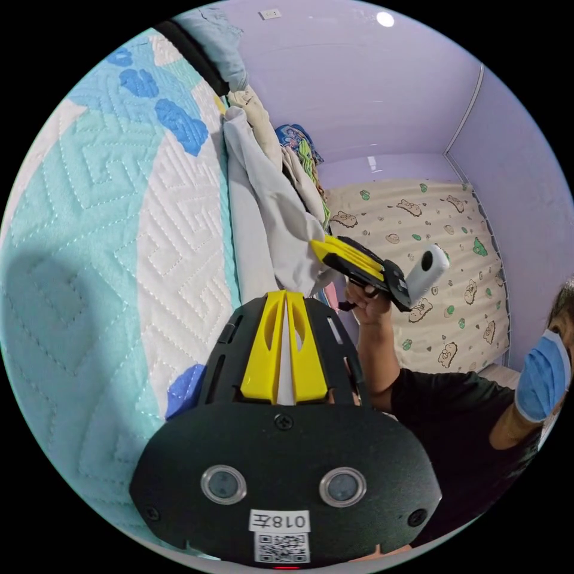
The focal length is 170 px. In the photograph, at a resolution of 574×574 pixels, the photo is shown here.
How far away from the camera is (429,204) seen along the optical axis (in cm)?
114.8

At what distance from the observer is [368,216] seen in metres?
1.327

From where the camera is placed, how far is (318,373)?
0.225 feet

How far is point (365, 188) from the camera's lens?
1.347m

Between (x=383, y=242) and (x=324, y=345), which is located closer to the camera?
(x=324, y=345)

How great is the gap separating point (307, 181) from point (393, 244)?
3.301 ft

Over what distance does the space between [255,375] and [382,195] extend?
179.8 centimetres

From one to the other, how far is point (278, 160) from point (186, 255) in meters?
0.614

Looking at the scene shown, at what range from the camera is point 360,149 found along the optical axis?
1.274 metres

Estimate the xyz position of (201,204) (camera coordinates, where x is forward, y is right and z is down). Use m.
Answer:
(0.125, -0.077, -0.077)

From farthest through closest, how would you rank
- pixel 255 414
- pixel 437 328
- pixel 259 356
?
pixel 437 328 > pixel 259 356 > pixel 255 414

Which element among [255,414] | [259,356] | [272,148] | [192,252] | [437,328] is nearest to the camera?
[255,414]

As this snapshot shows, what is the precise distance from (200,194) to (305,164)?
1.257 m

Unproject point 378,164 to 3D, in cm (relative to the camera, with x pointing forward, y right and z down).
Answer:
(132.5, 93.7, -134.4)

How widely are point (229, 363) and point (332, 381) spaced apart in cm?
4.7

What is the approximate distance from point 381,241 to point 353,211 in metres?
0.369

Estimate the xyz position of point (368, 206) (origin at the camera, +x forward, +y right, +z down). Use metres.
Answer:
(1.331, 0.721, -0.786)

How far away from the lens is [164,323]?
0.236ft

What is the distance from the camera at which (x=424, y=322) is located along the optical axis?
1149 mm

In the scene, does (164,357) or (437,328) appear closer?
(164,357)

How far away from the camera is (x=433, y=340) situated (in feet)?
3.628

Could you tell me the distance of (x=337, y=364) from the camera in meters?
0.072

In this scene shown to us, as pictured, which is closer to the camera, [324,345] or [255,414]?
[255,414]
